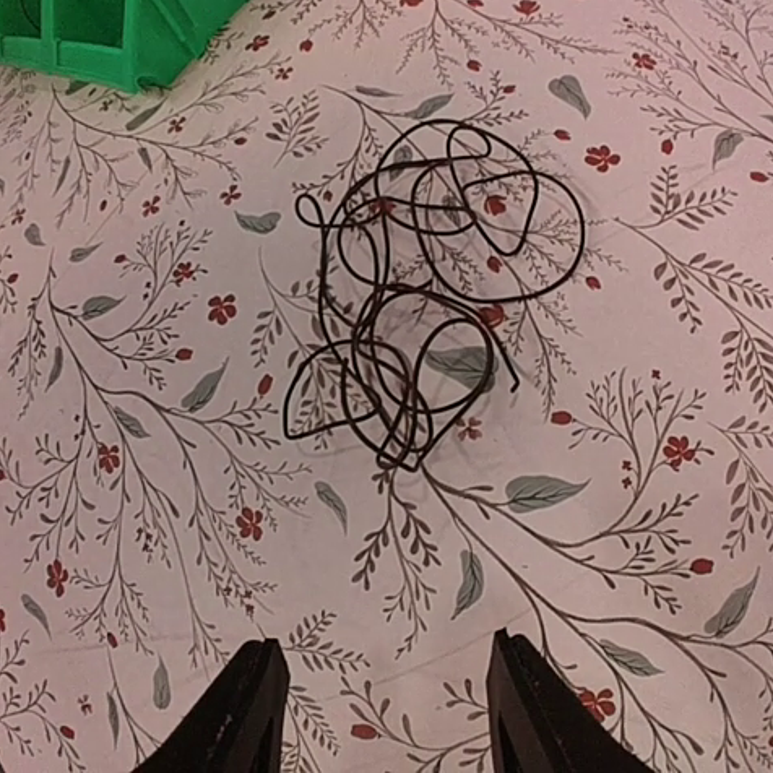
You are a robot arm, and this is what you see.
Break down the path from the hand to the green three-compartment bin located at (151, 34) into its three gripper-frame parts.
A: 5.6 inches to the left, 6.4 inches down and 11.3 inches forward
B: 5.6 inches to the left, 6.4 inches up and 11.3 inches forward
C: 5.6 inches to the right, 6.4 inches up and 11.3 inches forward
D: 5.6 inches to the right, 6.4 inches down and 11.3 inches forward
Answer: B
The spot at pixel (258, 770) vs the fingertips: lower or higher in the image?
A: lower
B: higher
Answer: A
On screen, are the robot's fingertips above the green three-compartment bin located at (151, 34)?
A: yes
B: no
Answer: B
